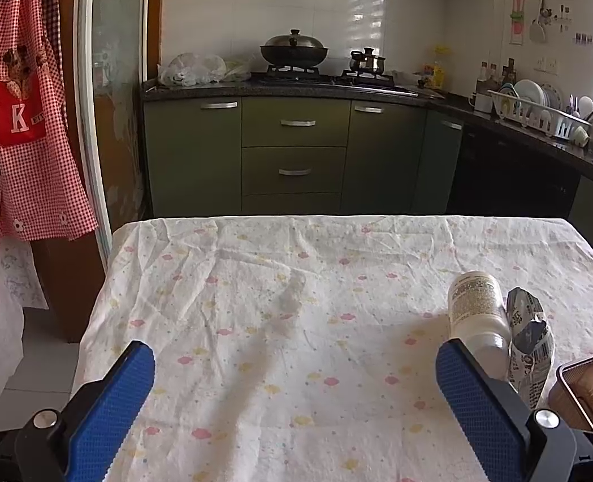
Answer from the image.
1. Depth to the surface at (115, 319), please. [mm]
246 mm
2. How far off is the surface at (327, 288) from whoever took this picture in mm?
301 mm
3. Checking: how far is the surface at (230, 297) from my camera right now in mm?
281 mm
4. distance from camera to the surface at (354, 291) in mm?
303 mm
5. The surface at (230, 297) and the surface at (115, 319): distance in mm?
98 mm
